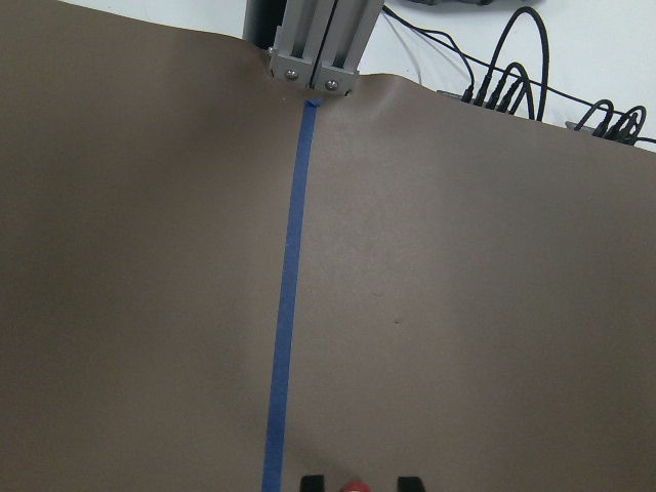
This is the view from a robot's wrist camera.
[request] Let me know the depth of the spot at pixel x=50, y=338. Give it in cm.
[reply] 25.8 cm.
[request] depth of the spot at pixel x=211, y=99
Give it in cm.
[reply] 35.5 cm.
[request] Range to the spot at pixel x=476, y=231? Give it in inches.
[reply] 14.5 in.
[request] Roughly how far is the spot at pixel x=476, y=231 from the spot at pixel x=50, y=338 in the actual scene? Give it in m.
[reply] 0.293 m.
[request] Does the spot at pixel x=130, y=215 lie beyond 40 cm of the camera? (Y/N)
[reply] N.
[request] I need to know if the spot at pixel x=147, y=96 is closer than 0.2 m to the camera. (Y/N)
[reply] N.
